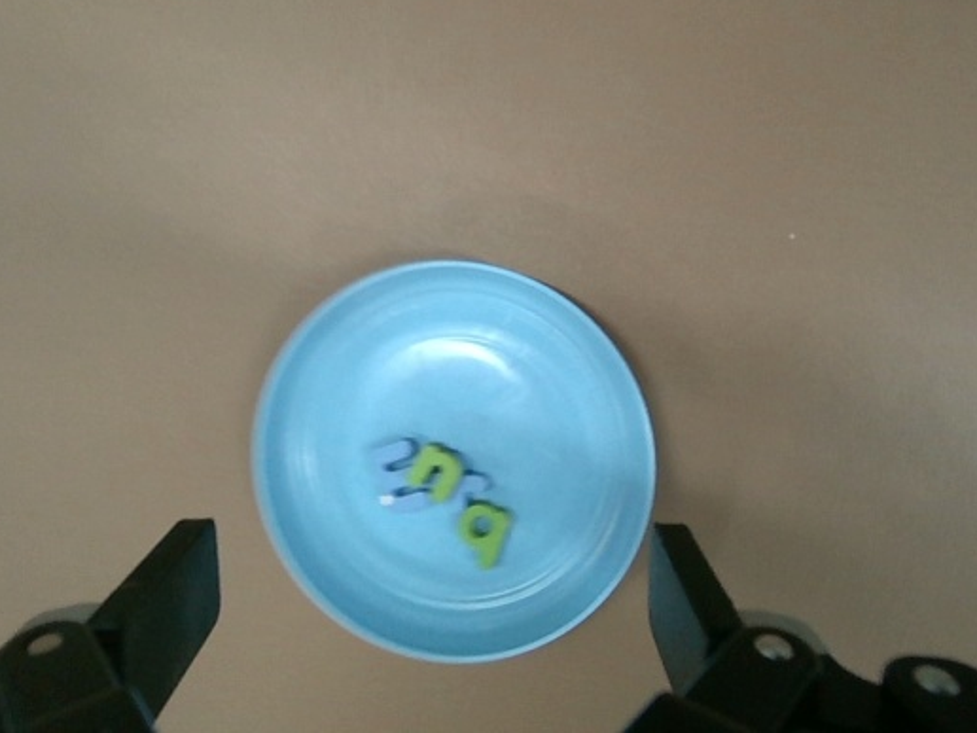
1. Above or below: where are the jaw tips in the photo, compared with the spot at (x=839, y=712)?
Above.
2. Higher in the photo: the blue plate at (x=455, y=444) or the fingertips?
The blue plate at (x=455, y=444).
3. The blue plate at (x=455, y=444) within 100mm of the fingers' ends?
No.
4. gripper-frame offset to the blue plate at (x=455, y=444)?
2mm to the left / 38mm down / 213mm forward.
